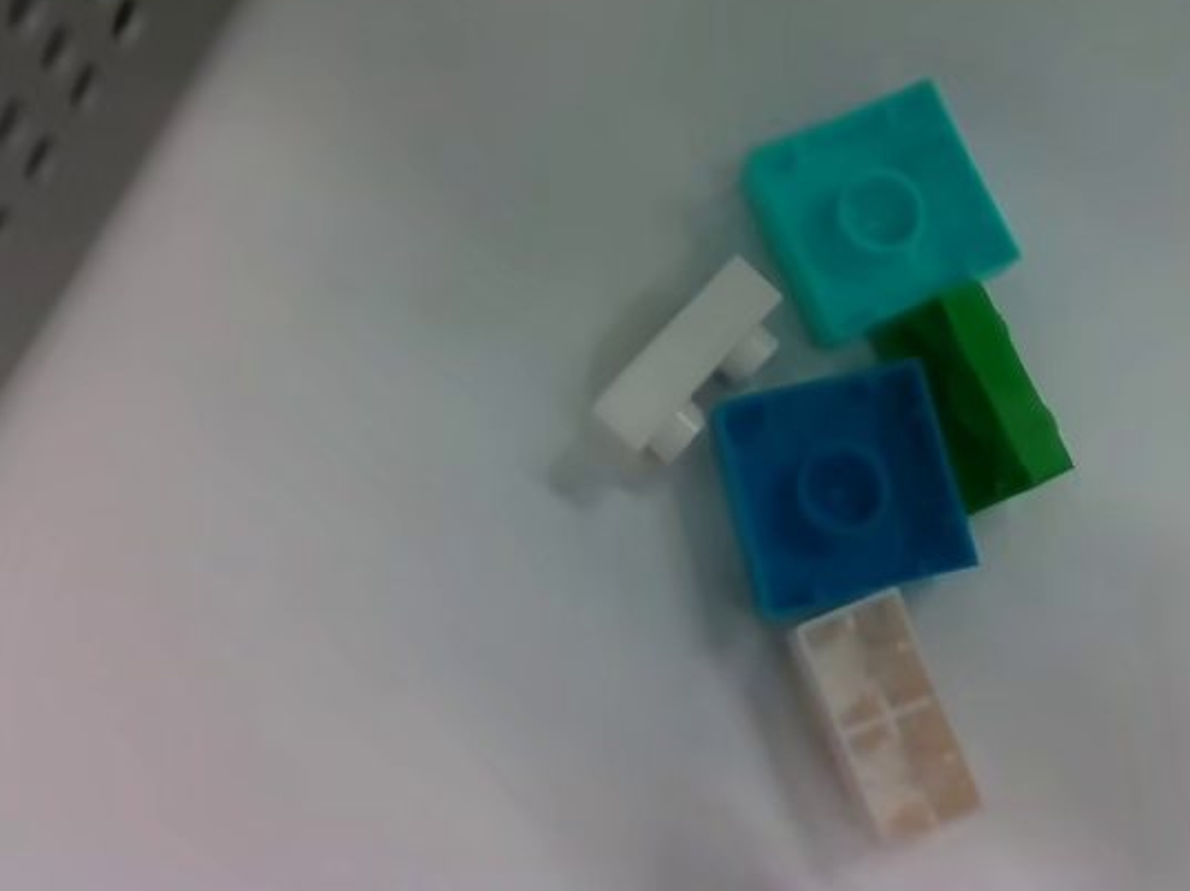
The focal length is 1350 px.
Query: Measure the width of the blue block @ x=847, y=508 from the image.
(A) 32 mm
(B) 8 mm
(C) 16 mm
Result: (A)
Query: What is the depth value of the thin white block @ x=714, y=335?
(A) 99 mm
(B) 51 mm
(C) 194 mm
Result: (C)
